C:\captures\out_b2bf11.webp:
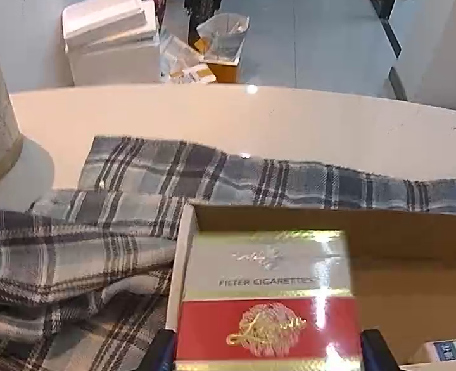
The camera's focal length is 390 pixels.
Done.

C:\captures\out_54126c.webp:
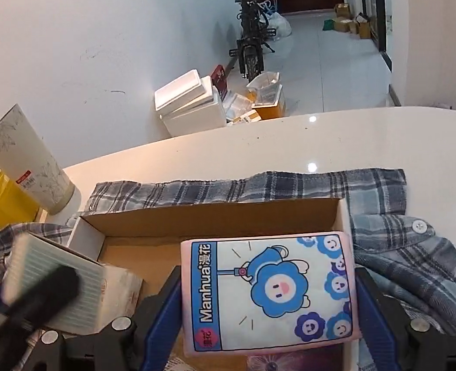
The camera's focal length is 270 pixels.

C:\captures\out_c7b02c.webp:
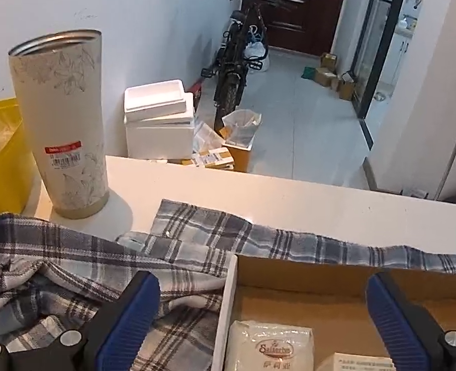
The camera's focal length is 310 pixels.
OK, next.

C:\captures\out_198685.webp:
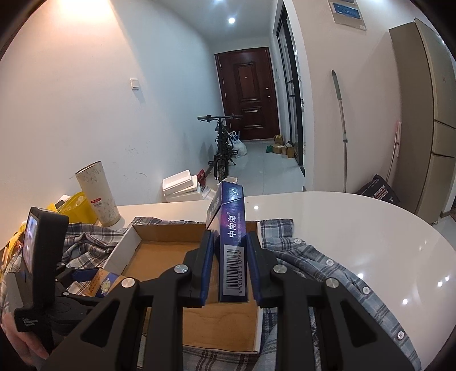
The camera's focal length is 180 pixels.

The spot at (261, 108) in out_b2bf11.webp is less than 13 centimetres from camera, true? no
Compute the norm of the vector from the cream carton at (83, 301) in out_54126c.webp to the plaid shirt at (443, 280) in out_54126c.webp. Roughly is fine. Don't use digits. twenty-one centimetres
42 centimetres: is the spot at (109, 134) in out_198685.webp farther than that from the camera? yes
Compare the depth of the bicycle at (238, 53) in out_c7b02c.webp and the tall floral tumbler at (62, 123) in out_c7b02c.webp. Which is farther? the bicycle
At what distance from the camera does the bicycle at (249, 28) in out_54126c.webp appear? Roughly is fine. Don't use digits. one hundred ninety-six centimetres
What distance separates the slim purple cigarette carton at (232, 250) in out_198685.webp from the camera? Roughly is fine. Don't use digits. ten centimetres
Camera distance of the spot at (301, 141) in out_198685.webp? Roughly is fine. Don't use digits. two hundred twenty-three centimetres
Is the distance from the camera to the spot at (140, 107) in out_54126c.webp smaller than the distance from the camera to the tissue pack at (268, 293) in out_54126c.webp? no
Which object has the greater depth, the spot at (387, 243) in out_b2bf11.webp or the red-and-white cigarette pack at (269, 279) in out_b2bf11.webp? the spot at (387, 243) in out_b2bf11.webp
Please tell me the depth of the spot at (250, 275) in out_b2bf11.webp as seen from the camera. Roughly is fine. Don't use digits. twelve centimetres
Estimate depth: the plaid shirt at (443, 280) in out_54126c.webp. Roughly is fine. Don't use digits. twelve centimetres
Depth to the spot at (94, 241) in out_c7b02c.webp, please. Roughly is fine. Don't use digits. twenty-two centimetres
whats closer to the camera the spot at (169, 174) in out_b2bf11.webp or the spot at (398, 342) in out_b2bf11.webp the spot at (398, 342) in out_b2bf11.webp
